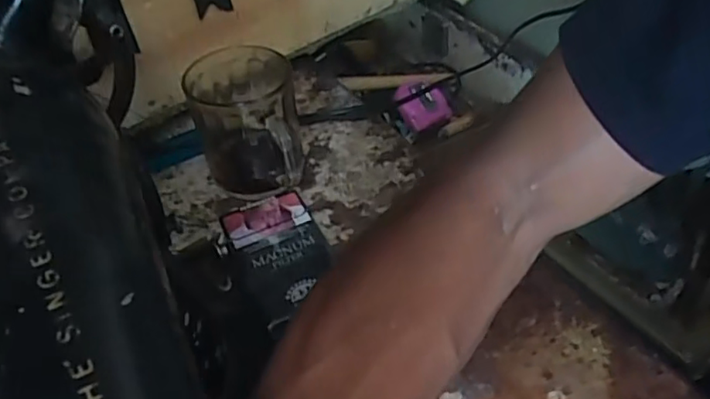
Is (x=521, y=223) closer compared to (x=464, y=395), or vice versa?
(x=521, y=223)

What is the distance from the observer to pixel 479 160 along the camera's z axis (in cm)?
29.2

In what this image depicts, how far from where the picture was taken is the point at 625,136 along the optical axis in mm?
253

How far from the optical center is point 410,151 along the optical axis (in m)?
0.464

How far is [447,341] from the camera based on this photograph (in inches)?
10.47

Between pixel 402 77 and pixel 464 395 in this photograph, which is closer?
pixel 464 395

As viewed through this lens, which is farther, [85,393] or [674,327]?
[674,327]

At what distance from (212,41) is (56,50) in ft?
0.655

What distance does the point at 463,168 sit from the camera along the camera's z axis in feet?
0.963

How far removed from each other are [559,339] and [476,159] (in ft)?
0.394

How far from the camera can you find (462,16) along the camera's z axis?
25.60 inches

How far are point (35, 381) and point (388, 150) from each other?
344mm

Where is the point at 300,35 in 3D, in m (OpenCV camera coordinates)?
(-0.047, -0.143, 0.530)

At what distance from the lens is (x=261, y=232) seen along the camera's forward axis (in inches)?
15.35

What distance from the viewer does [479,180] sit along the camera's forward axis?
0.286 m

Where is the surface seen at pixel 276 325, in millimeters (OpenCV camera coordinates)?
(-44, 71, 341)

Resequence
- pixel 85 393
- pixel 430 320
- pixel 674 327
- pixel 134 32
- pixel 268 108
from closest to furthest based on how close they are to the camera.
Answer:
pixel 85 393 → pixel 430 320 → pixel 268 108 → pixel 134 32 → pixel 674 327

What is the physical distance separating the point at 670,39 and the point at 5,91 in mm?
245

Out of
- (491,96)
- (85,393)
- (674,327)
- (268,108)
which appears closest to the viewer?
(85,393)

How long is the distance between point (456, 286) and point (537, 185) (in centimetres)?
5.8

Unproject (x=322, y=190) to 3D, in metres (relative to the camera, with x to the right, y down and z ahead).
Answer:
(-0.023, -0.006, 0.439)

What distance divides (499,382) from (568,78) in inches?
6.33

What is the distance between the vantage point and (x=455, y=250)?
271 millimetres
